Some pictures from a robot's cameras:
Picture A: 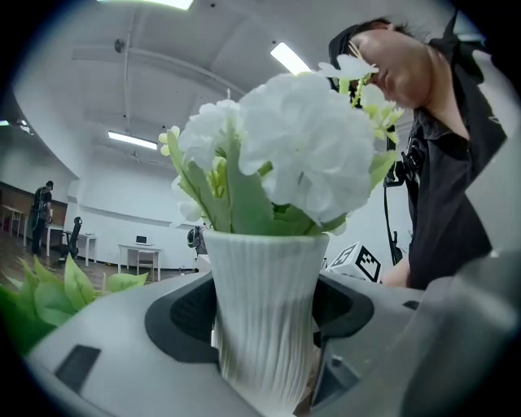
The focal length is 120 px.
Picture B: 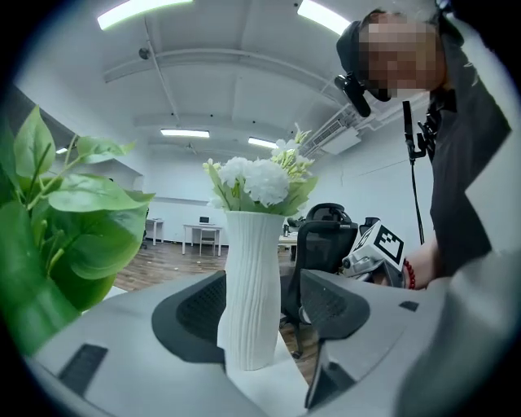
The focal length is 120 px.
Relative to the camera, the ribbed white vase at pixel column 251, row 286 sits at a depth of 0.13 m.
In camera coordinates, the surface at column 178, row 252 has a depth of 2.60 m.
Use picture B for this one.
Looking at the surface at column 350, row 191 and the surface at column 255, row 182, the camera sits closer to the surface at column 255, row 182.
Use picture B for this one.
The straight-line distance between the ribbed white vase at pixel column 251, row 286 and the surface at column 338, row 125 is 3.02 m.
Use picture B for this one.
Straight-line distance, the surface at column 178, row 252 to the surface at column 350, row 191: 4.56 m.
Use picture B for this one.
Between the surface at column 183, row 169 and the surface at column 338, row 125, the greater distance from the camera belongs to the surface at column 183, row 169.
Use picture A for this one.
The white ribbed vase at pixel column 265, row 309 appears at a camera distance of 0.07 m.
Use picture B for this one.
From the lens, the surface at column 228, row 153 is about 3.69 m away.
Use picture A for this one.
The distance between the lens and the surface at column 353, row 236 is 0.90 m.
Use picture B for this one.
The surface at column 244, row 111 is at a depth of 2.38 m.
